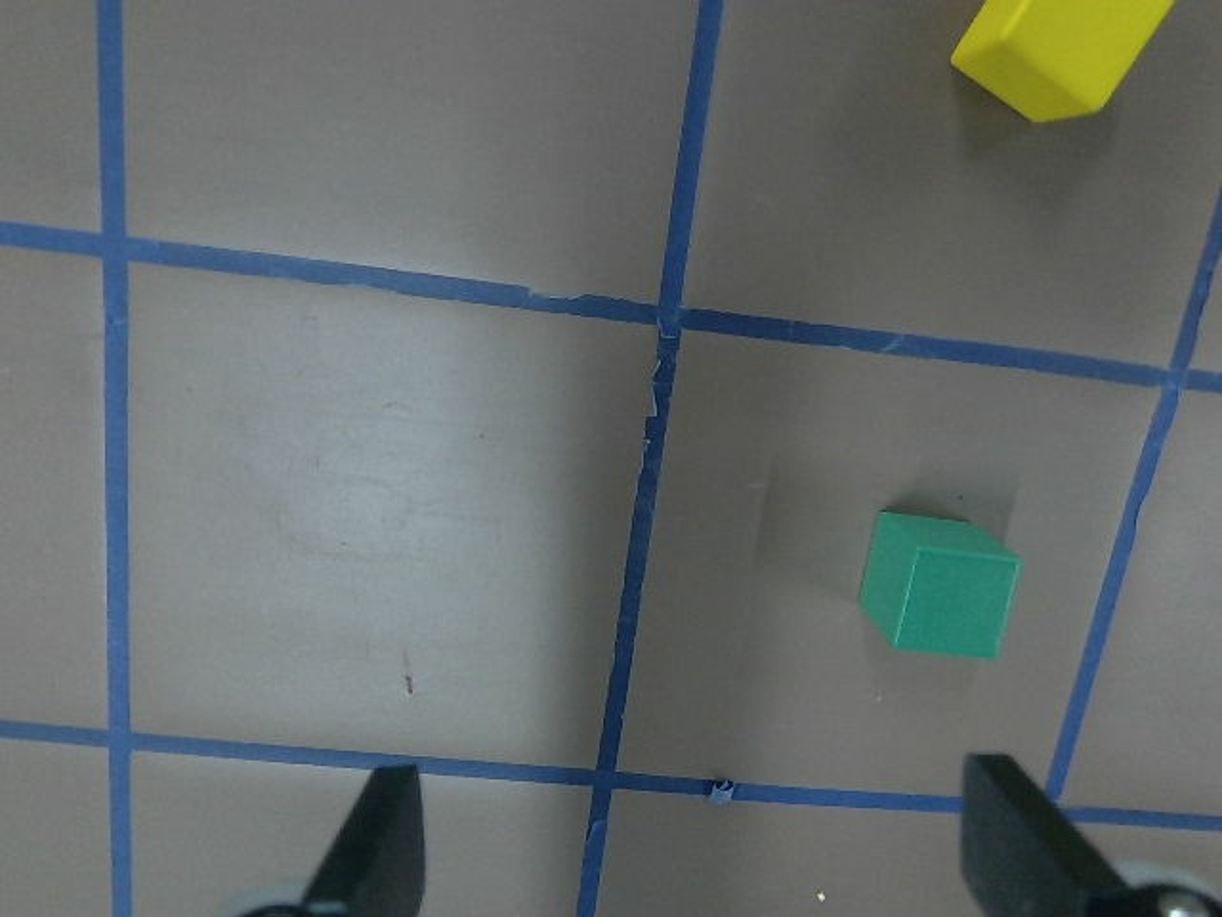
[request] How wide is the green cube at pixel [936, 583], for grasping purposes? A rough figure will do.
[reply] 7 cm
